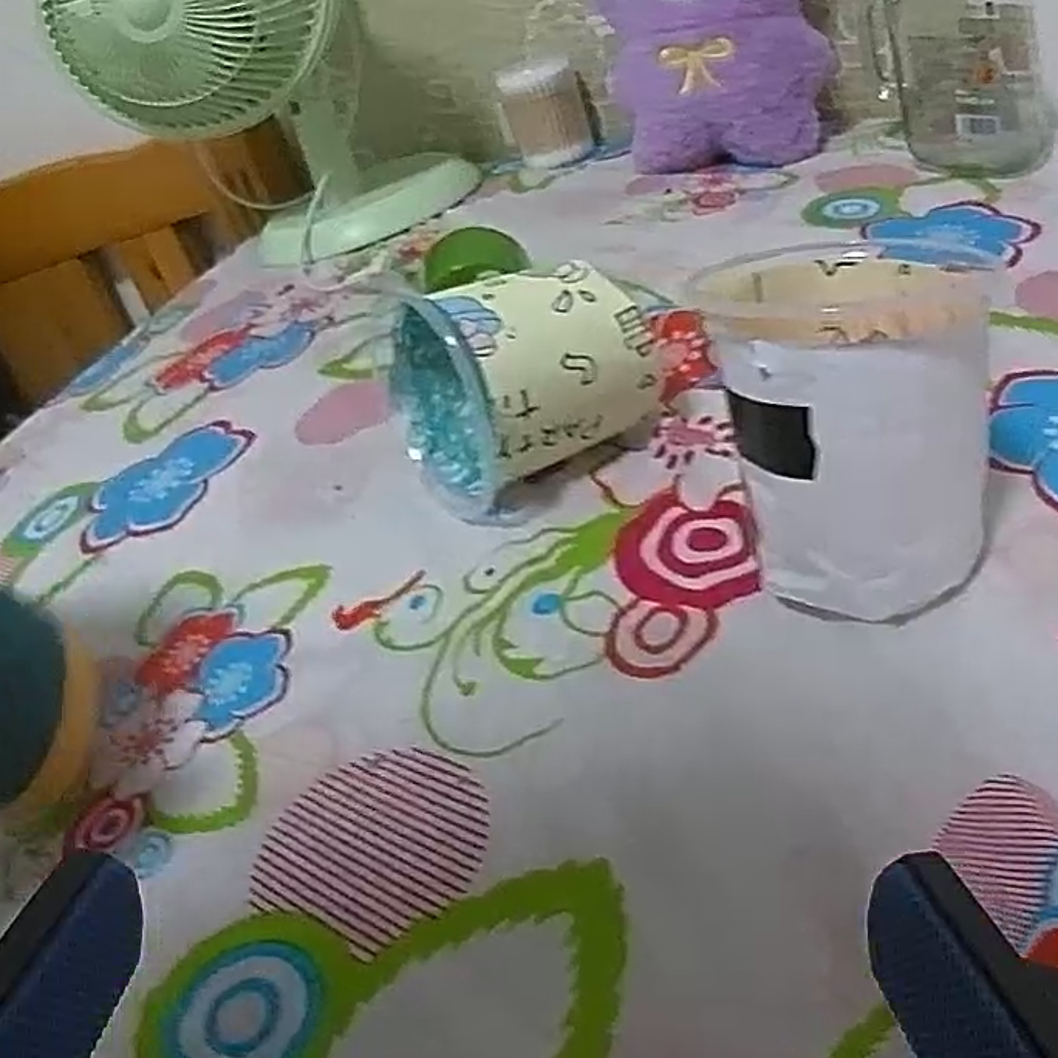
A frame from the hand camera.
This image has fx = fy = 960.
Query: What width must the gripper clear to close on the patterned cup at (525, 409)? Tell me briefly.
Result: About 62 millimetres across.
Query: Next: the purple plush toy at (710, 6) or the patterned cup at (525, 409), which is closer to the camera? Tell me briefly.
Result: The patterned cup, I think.
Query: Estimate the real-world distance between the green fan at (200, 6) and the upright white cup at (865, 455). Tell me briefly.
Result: Estimated: 499 millimetres.
